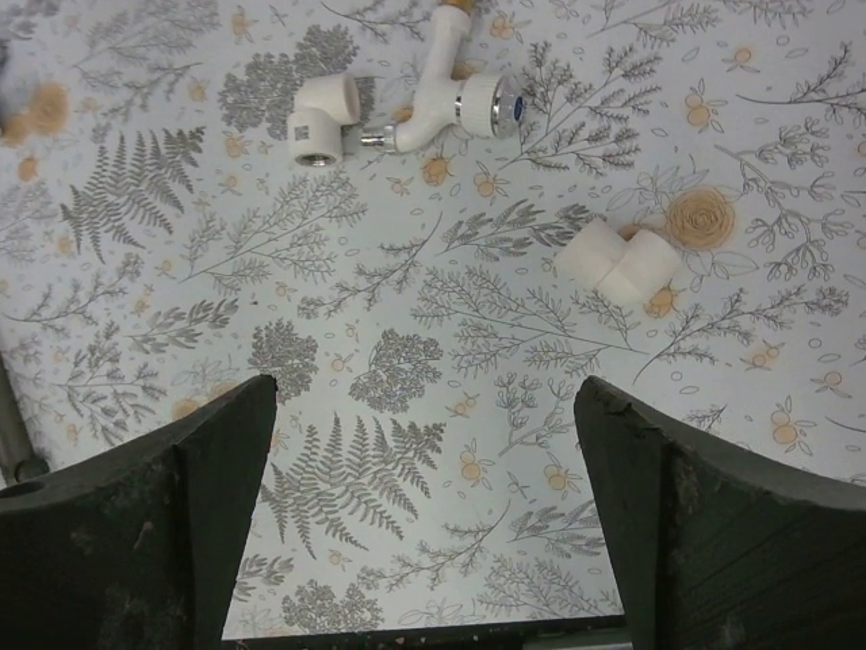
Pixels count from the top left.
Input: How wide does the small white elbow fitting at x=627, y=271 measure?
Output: 0.057 meters
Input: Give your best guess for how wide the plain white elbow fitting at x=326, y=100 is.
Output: 0.047 meters
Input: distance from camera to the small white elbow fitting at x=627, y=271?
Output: 0.306 meters
